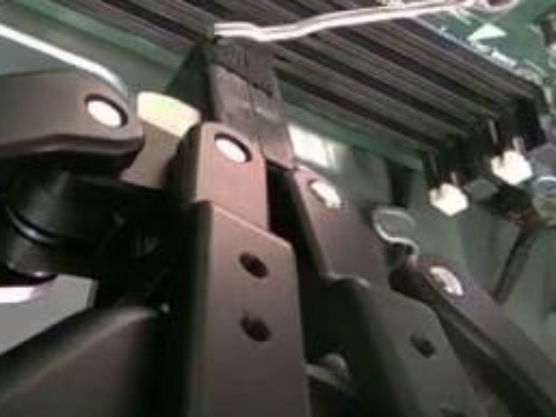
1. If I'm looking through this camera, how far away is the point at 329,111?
That's 22.3 cm.
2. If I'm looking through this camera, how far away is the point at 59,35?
That's 18.9 cm.
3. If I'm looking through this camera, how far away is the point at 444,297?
That's 12.1 cm.
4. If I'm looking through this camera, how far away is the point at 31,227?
That's 10.6 cm.
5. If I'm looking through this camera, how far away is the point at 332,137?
That's 24.0 cm.
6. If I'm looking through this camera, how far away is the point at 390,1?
That's 19.3 cm.
